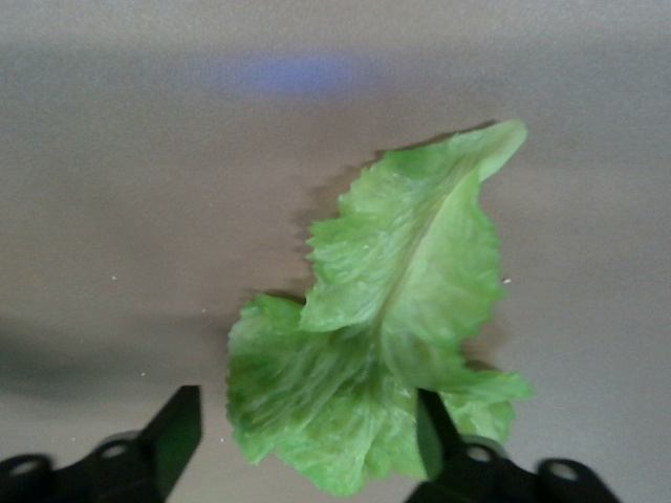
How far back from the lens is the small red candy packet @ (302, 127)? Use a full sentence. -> I don't see any small red candy packet in this image.
